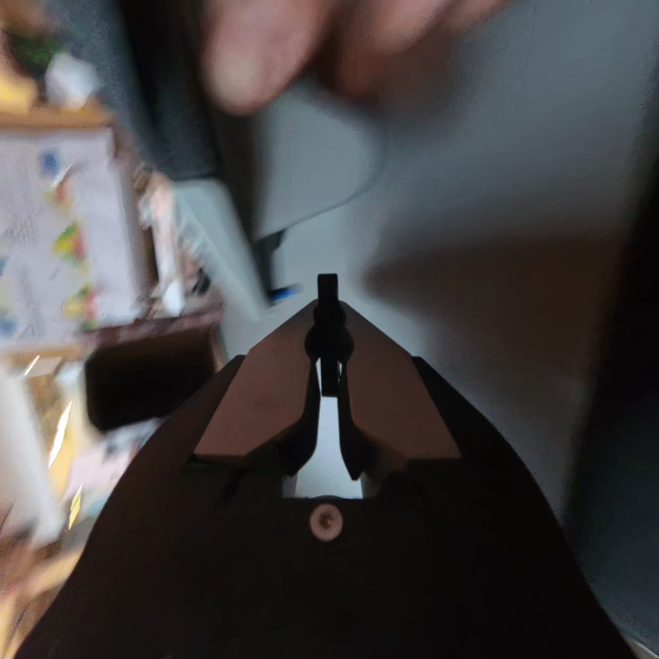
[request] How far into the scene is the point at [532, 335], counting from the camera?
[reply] Roughly 3.7 in.
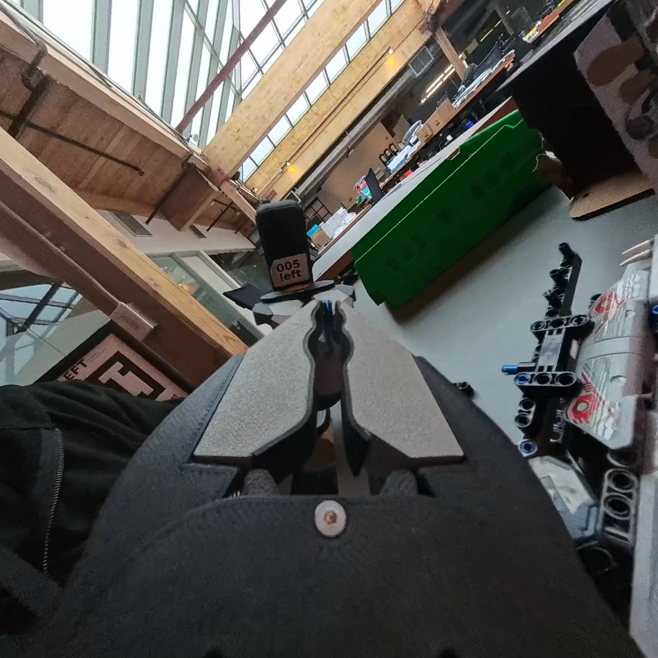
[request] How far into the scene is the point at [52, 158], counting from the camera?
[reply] Roughly 117.5 in.
